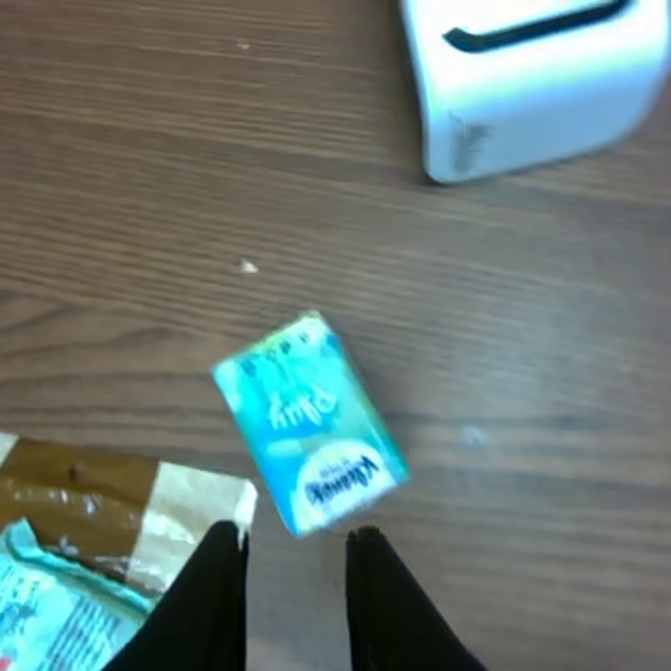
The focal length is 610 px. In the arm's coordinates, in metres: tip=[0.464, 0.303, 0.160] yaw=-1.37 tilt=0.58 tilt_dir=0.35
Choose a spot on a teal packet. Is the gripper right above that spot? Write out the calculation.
Teal packet: at (309, 421)
Spot straight below the gripper: (350, 476)
Offset right in the picture ~ -0.015 m
Offset up in the picture ~ 0.021 m
Picture right, in the arm's axes = (cos(yaw), sin(yaw)) = (cos(-1.37), sin(-1.37)) = (0.199, -0.980)
Picture up, in the arm's axes = (-sin(yaw), cos(yaw)) = (0.980, 0.199)
Move = offset right * picture right + offset up * picture up = -0.015 * (0.199, -0.980) + 0.021 * (0.980, 0.199) = (0.018, 0.019) m
Goal = tip + move = (0.464, 0.303) + (0.018, 0.019) = (0.482, 0.322) m
Length of the move = sqrt(0.018**2 + 0.019**2) = 0.026 m
Lined up (within 0.02 m)? 0.026 >= 0.02, so no
